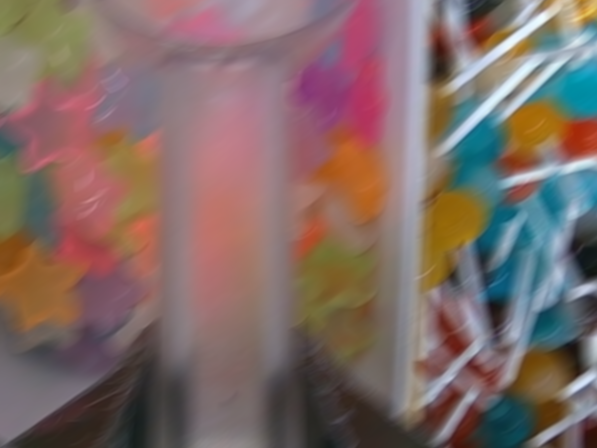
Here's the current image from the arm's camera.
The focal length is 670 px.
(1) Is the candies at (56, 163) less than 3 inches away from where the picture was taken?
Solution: no
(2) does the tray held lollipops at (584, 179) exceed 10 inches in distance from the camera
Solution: no
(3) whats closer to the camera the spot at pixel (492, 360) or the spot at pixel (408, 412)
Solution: the spot at pixel (408, 412)
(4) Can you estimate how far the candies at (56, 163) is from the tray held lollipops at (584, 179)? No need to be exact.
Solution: 5 inches
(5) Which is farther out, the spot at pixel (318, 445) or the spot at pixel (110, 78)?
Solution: the spot at pixel (110, 78)
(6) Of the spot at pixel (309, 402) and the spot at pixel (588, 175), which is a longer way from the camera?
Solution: the spot at pixel (588, 175)
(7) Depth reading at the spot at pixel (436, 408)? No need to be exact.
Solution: 7 inches
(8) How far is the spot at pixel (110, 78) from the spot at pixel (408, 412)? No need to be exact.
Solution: 4 inches
